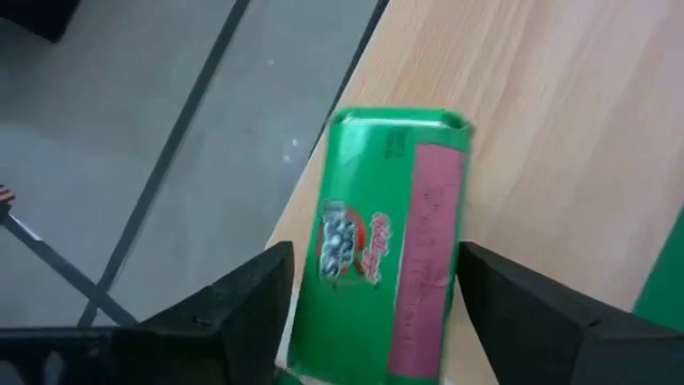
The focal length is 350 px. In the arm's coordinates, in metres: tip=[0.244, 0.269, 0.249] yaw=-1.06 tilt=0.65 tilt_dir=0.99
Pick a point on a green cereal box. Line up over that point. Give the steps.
Green cereal box: pixel (391, 281)
Where the gripper would land: (377, 256)
Gap right in the picture ≈ 0.009 m
Gap up in the picture ≈ -0.007 m
Picture right, in the arm's axes = (cos(yaw), sin(yaw)) = (cos(-1.06), sin(-1.06)) = (0.489, -0.872)
Picture up, in the arm's axes = (-sin(yaw), cos(yaw)) = (0.872, 0.489)
Move = gap right * picture right + gap up * picture up = 0.009 * (0.489, -0.872) + (-0.007) * (0.872, 0.489) = (-0.002, -0.011) m
Goal = tip + move = (0.244, 0.269) + (-0.002, -0.011) = (0.242, 0.258) m
Distance to move = sqrt((-0.002)^2 + (-0.011)^2) = 0.011 m
Already lined up (within 0.02 m)? 0.011 < 0.02, so yes
